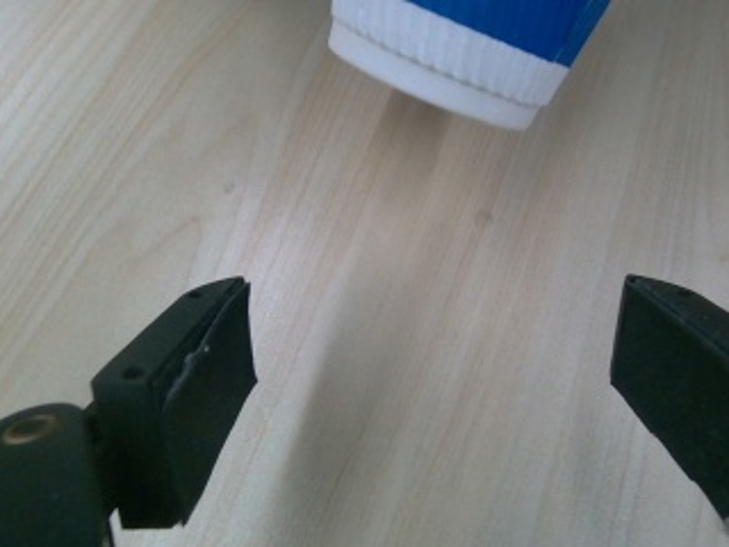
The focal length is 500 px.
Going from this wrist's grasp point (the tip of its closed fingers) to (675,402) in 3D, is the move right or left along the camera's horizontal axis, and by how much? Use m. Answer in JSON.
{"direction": "right", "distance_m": 0.034}

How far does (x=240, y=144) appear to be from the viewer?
0.170m

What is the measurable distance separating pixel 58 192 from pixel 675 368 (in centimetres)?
17.8

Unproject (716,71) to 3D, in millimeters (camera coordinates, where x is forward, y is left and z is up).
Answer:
(181, -134, 77)

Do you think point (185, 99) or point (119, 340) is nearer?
point (119, 340)

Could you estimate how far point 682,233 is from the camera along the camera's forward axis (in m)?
0.163

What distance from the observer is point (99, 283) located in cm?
15.7

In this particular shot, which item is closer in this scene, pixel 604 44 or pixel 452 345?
pixel 452 345

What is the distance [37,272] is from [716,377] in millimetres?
177

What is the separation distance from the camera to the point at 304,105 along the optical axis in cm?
17.4

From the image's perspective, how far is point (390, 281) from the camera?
15.7 centimetres

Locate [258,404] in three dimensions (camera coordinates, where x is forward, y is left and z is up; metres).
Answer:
(0.147, 0.031, -0.039)

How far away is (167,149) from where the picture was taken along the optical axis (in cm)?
16.9

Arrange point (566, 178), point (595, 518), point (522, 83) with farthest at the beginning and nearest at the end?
point (566, 178) > point (595, 518) > point (522, 83)

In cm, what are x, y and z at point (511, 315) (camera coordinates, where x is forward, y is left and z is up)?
(15.5, -4.7, -1.3)

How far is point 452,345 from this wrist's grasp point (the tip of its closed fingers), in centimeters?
4.4

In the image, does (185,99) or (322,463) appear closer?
(322,463)

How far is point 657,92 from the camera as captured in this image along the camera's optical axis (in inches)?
7.01

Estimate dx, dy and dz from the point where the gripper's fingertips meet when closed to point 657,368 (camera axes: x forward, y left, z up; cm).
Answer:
(-3.5, -3.3, -0.8)

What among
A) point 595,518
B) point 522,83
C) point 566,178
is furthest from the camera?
point 566,178

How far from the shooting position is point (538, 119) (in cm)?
17.4

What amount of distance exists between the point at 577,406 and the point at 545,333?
0.024 m

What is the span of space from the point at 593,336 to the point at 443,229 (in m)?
0.059

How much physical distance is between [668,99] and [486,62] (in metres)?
0.118

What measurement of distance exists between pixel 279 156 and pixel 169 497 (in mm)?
122

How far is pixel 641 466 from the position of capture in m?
0.142

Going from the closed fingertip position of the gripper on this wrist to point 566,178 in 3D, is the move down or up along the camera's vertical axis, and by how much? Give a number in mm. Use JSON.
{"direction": "up", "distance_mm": 40}
